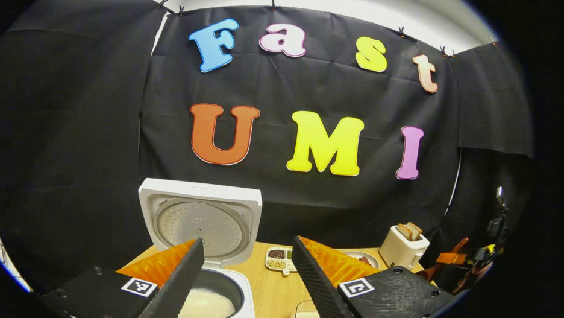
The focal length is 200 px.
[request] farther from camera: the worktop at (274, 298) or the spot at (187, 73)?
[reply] The spot at (187, 73) is the farther one.
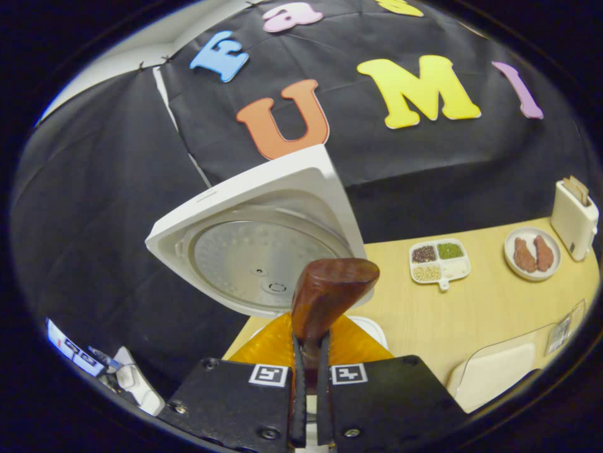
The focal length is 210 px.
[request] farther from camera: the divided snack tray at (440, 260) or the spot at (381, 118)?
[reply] The spot at (381, 118) is the farther one.
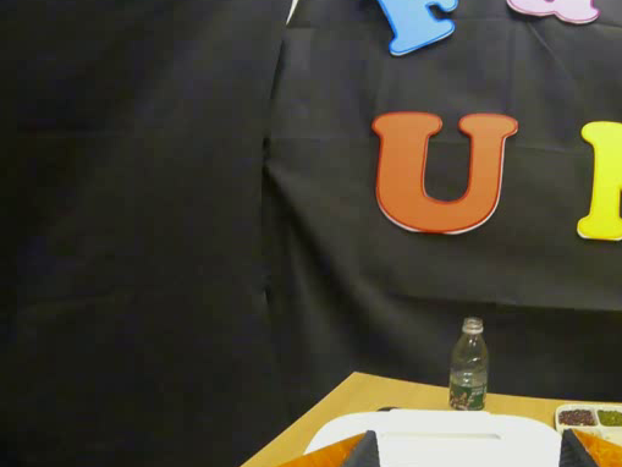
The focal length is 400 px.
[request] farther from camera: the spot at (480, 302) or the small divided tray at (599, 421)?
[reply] The spot at (480, 302) is the farther one.
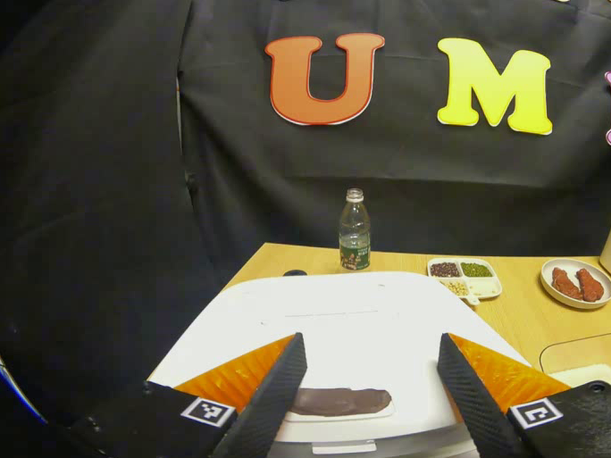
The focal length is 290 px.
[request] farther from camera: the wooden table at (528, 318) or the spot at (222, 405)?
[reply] The wooden table at (528, 318) is the farther one.
